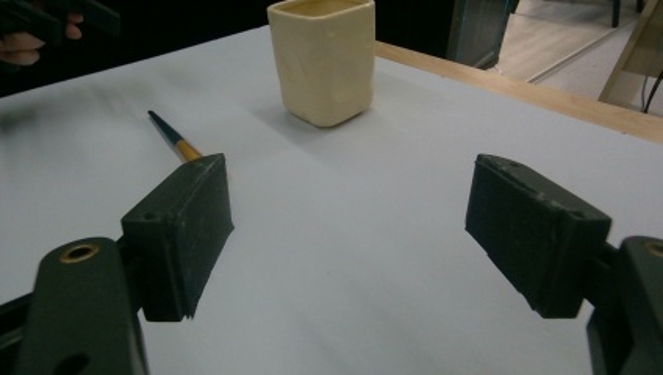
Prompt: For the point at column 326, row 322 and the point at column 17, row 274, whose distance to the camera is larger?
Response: It would be the point at column 17, row 274.

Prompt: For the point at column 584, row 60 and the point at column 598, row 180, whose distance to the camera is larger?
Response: It would be the point at column 584, row 60.

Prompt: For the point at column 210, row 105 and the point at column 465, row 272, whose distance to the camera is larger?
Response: It would be the point at column 210, row 105.

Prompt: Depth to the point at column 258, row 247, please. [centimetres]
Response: 24.1 cm or so.

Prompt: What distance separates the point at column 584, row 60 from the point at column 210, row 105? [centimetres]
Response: Estimated: 254.5 cm.

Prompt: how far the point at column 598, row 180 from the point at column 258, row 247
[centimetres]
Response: Best guess: 27.1 cm.

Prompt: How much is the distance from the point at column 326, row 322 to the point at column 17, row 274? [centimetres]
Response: Around 22.1 cm.

